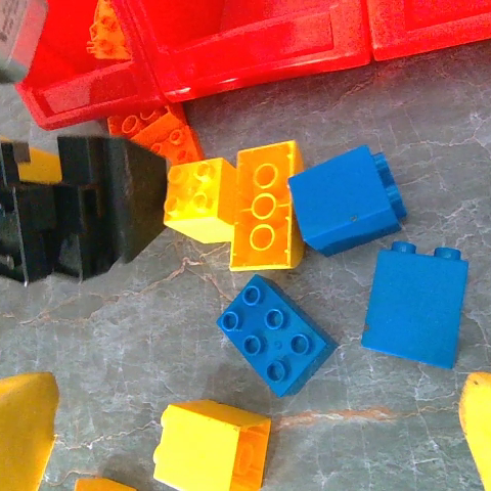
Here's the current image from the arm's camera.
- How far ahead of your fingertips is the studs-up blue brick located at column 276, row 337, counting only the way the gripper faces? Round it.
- Around 7 centimeters.
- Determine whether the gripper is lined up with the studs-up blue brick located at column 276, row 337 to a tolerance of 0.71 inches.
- No.
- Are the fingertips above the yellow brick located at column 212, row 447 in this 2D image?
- Yes.
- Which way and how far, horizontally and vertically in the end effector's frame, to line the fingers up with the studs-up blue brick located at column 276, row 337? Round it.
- 1 centimeter to the right, 4 centimeters down.
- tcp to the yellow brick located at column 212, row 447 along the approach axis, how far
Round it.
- Around 4 centimeters.
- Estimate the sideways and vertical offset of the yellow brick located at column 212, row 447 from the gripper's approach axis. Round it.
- Shift 2 centimeters to the left and 8 centimeters down.
